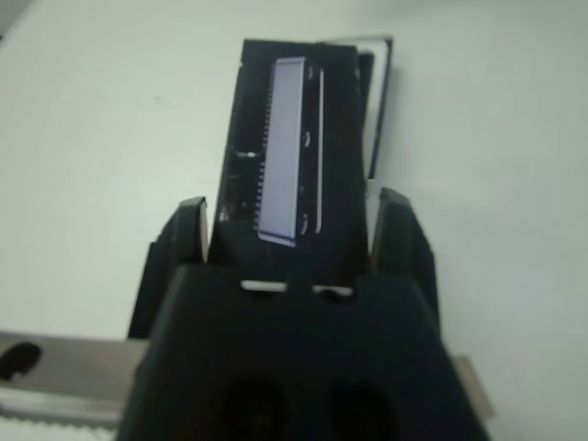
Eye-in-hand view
Question: camera to pixel 473,191 distance pls
I need it in cm.
Answer: 15 centimetres

Question: how much further is pixel 21,133 than pixel 493,424 from the cam
I need it in cm.
Answer: 18 centimetres

Question: Camera-to-pixel 94,28 range (cm)?
Answer: 33 centimetres

Question: I want to know how far pixel 20,108 is from the camera. I need it in cm.
Answer: 31 centimetres

Question: Estimate how far from the lens pixel 406,79 is. I need it in cm.
Answer: 18 centimetres

Question: Distance of pixel 94,296 from the lens (cm)?
Answer: 19 centimetres

